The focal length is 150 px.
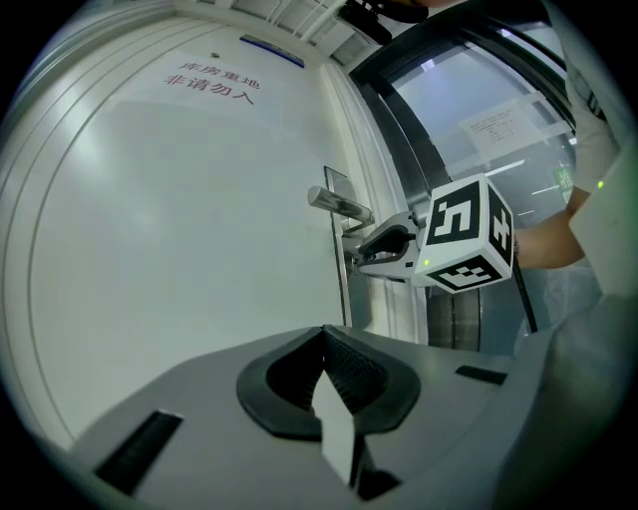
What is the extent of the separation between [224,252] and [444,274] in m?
0.21

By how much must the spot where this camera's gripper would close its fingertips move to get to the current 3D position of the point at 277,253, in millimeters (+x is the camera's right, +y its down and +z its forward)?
(-61, -52, 77)

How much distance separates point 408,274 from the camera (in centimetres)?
15.5

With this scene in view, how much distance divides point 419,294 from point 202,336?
16.80 inches

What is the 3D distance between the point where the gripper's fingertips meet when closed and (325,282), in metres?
0.12

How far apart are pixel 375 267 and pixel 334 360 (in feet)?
0.47

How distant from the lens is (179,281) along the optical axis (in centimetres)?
11.3

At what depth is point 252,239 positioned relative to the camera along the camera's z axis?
0.17 meters

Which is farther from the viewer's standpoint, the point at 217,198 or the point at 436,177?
the point at 436,177

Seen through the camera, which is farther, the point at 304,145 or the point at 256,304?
the point at 304,145

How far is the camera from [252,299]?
156mm

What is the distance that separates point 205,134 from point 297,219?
0.18 metres

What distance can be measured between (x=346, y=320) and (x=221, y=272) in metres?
0.19

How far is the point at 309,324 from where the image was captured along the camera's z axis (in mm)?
193

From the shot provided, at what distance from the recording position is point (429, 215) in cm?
12.3

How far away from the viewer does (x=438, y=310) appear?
42.2 cm

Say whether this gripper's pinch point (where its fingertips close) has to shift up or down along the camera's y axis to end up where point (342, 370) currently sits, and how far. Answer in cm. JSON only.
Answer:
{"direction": "down", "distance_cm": 1.9}

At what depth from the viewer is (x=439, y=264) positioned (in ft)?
0.31

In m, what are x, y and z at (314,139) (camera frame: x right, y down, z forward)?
(-0.011, -0.245, 0.281)

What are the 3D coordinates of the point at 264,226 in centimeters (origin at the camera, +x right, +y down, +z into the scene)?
(-6.9, -3.3, 18.2)

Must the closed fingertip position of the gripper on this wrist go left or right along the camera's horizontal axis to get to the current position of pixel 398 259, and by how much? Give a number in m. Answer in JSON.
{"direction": "right", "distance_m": 0.090}

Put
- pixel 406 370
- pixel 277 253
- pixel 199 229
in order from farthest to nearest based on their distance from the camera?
1. pixel 277 253
2. pixel 199 229
3. pixel 406 370

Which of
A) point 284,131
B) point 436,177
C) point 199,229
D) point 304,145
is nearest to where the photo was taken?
point 199,229

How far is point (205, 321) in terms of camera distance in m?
0.12

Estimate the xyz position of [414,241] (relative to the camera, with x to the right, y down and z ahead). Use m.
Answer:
(0.115, -0.014, 0.165)

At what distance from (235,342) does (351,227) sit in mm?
234

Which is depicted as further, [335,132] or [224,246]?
[335,132]
